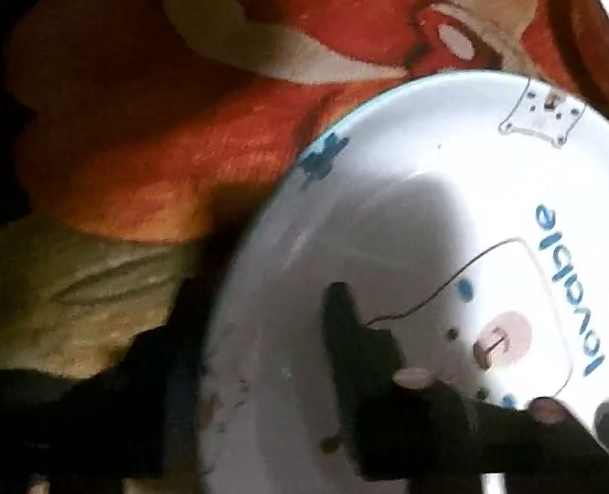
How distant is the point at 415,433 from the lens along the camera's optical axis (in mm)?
72

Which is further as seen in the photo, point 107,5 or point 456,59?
point 456,59

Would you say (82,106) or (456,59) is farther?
(456,59)

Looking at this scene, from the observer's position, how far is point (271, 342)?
0.123m

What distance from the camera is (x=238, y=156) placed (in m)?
0.149

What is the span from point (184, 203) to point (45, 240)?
0.050m

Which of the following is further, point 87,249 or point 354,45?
point 354,45

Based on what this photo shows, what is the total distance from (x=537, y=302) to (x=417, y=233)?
0.183 ft

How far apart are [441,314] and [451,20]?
12.6cm

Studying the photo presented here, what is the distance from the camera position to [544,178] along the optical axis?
0.151 m

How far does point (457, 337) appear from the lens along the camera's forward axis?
14.2 centimetres

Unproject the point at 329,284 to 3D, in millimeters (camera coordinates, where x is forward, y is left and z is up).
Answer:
(129, -7, -11)

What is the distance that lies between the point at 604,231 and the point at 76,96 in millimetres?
207

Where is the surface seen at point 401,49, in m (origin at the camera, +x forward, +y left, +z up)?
(0.167, -0.040, 0.078)

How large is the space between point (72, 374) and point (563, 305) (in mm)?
173

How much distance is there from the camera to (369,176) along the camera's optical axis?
13.2 cm

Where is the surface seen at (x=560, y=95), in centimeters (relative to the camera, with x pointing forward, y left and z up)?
(13.1, -8.8, 4.8)

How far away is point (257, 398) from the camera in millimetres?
120

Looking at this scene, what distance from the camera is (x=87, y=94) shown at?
142 millimetres

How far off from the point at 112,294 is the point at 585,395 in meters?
0.177

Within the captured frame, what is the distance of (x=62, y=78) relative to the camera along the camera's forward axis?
14.0cm
